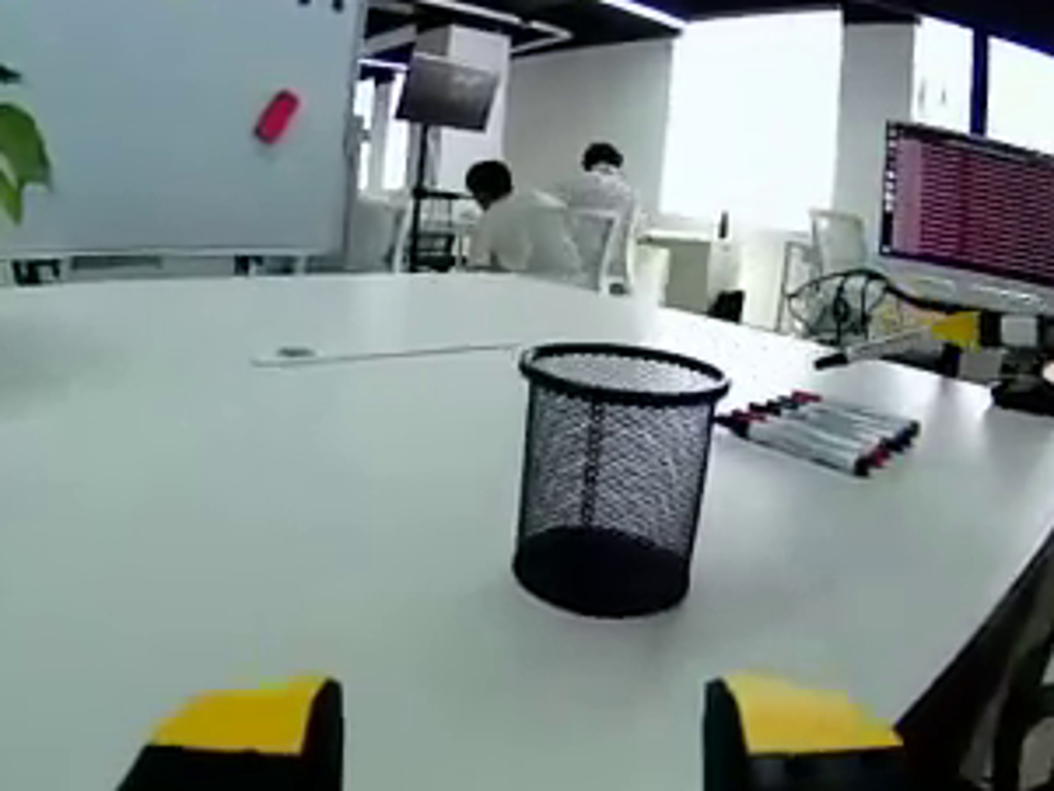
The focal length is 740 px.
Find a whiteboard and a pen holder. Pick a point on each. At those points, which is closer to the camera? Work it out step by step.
Whiteboard: pixel (155, 64), depth ≈ 125.2 cm
Pen holder: pixel (614, 414), depth ≈ 27.6 cm
Compare the depths: 27.6 < 125.2
Closer: pen holder
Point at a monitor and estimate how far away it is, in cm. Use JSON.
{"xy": [971, 204], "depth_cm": 97.3}
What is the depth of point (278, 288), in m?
1.088
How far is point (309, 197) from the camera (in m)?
1.518
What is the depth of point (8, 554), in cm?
28.0
